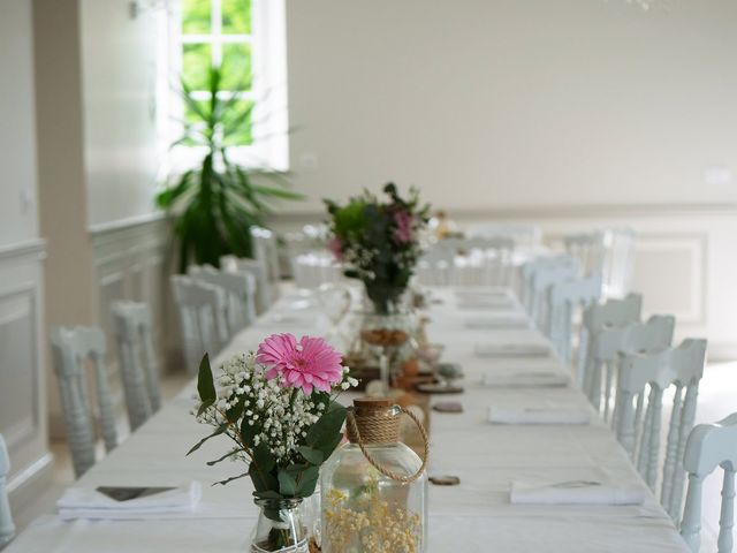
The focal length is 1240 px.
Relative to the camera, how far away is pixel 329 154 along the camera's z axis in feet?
27.7

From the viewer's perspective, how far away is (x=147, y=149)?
7.82 m

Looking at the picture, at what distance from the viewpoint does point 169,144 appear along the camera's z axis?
809cm

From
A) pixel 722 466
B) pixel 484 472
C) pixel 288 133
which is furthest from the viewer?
pixel 288 133

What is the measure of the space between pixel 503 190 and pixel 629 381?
18.6ft

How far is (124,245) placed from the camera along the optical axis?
703 cm

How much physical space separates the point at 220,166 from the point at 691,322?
341 centimetres

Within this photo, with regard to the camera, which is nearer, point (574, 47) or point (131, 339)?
point (131, 339)

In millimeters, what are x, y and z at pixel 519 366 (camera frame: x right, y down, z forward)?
(477, 285, 3898)

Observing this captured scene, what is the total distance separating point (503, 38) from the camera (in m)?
8.41

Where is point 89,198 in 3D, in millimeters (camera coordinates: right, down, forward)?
(-1408, -392, 6242)

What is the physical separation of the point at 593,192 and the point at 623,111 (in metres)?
0.59

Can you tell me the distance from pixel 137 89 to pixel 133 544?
577 centimetres

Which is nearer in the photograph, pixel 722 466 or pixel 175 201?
pixel 722 466

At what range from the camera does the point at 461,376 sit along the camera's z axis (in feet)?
11.8

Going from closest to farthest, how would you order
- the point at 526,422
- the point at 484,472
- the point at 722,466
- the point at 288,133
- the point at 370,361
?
the point at 722,466
the point at 484,472
the point at 526,422
the point at 370,361
the point at 288,133

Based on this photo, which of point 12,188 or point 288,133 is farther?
point 288,133

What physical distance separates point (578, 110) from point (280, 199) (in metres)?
2.13

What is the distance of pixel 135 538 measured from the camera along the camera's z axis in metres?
2.11

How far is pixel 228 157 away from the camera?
857cm

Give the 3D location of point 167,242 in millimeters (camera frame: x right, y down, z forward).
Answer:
(-1313, -222, 8086)

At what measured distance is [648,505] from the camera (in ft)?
7.47

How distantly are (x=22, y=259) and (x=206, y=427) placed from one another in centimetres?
221
